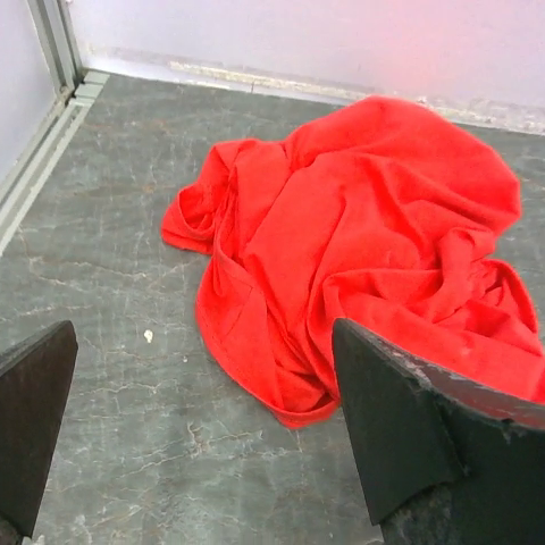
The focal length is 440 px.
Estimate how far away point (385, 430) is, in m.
0.104
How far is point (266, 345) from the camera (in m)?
0.306
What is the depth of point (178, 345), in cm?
33.7
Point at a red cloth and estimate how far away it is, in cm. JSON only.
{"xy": [367, 218], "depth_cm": 35.1}
